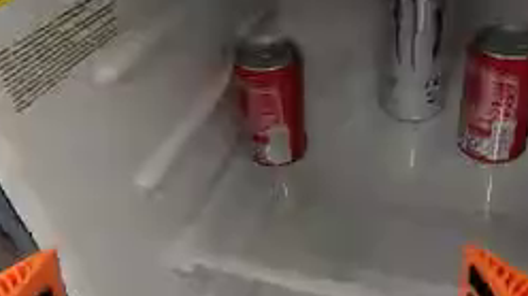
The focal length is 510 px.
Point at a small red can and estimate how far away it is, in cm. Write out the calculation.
Pixel: (507, 56)
Edge pixels: (487, 160), (513, 26)
Apparent span = √((513 - 487)² + (160 - 26)²) = 136 px
Real span ≈ 10.8 cm
Depth = focal length · real span / apparent span = 510 · 10.8 / 136 = 40.5 cm
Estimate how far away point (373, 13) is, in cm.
49.5
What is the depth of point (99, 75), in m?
0.291
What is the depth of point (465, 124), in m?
0.429
